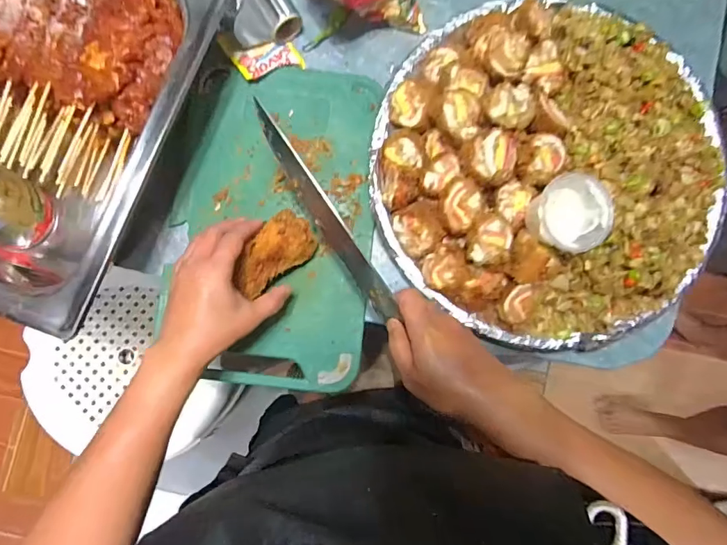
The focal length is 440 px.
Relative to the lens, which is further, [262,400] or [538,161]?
[262,400]

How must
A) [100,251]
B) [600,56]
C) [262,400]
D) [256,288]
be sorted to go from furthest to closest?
[262,400], [600,56], [256,288], [100,251]

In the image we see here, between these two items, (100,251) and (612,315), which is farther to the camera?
(612,315)

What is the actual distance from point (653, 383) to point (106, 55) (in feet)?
5.259

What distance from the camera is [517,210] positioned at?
0.437 meters

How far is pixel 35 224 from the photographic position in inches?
16.60

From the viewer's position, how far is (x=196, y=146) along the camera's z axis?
1.542ft

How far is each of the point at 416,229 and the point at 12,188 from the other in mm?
383

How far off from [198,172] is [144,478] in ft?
1.000

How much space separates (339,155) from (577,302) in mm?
285

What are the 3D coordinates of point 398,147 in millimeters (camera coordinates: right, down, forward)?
(33, -123, 440)

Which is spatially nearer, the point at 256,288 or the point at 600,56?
the point at 256,288

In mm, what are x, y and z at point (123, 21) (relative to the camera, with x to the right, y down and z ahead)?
(-216, -225, 384)

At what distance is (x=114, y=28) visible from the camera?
38.2 cm

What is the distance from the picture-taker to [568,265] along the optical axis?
447 millimetres

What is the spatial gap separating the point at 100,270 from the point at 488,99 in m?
0.383

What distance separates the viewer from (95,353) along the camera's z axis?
62.2 centimetres

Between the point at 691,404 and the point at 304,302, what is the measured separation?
1.362 metres

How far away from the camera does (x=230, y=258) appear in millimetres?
364

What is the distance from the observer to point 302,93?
48.4 centimetres

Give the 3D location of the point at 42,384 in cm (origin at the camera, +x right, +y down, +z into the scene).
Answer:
(-47.0, 16.3, 60.5)

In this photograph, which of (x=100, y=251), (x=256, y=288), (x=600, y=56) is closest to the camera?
(x=100, y=251)

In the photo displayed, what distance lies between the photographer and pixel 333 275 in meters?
0.457
